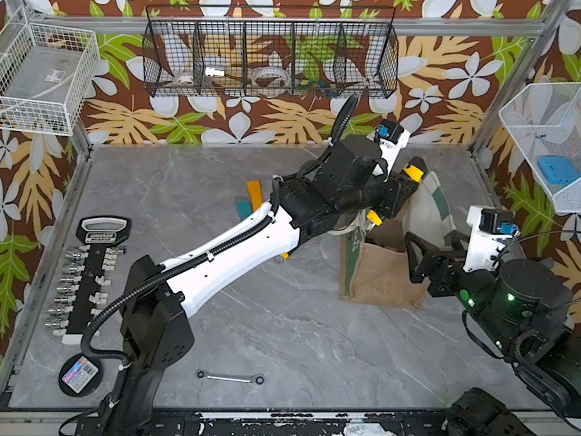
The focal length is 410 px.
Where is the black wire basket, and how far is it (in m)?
(303, 50), 0.979 m
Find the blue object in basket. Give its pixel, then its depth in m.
(557, 170), 0.818 m
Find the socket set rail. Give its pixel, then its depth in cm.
(96, 236), 101.3 cm
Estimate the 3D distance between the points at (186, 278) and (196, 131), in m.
0.796
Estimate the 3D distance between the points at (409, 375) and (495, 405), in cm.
18.7
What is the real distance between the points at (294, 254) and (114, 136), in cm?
65.9
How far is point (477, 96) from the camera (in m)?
1.127
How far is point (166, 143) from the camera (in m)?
1.260
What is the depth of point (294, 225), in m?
0.534
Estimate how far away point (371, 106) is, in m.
1.156
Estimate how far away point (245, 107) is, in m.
1.164
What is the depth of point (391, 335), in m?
0.880
